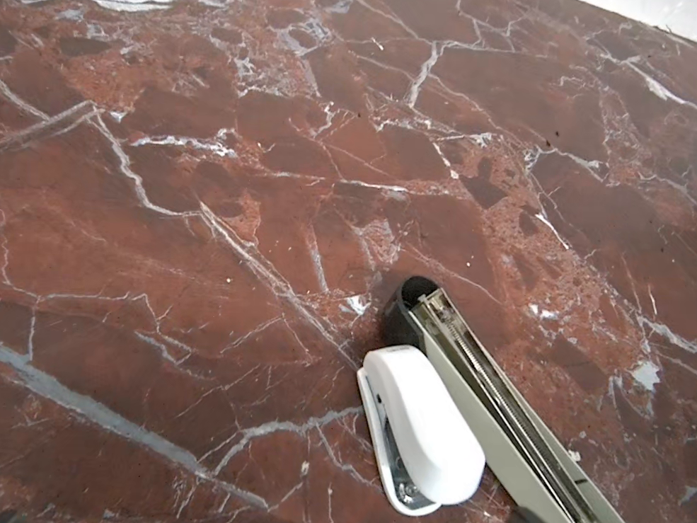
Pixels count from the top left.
> Which sits in front relative to the camera, the surface at (686, 274) or the surface at (36, 282)? Use a full sentence.
From the camera's viewpoint, the closer of the surface at (686, 274) and the surface at (36, 282) is the surface at (36, 282).
> dist the surface at (686, 274) to the surface at (678, 352), in cm? Use a full sentence.
The estimated distance from the surface at (678, 352) to the surface at (686, 274) is 6.6 centimetres.
> Identify whichever of the surface at (461, 10) and the surface at (147, 359) lies farther from the camera. Use a full sentence.
Of the surface at (461, 10) and the surface at (147, 359), the camera is farther from the surface at (461, 10).
> As seen in the photo, which lies farther from the camera: the surface at (693, 76) or the surface at (601, 447)? Use a full sentence.
Measured from the camera, the farther of the surface at (693, 76) and the surface at (601, 447) is the surface at (693, 76).
> How long would a straight line from the surface at (461, 10) to the surface at (147, 359) be, in cm? Use a full sentence.
The surface at (147, 359) lies at a distance from the surface at (461, 10) of about 37.8 centimetres.
> I'd like the distance from the camera to the surface at (678, 352). In cm, please. Use a full sentence.
The estimated depth of the surface at (678, 352) from the camera is 32.2 centimetres.
> What distance is there between the surface at (601, 447) and the surface at (36, 282), in cm? Use a full sentence.
The real-world distance between the surface at (601, 447) and the surface at (36, 282) is approximately 27.7 centimetres.
